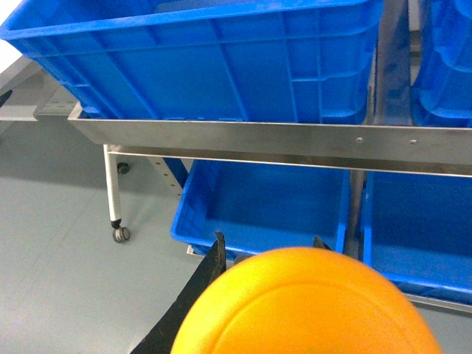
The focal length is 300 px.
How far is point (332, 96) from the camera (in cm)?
31.2
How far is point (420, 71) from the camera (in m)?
0.31
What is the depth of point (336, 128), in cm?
34.0
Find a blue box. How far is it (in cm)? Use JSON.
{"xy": [217, 198], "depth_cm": 92.0}
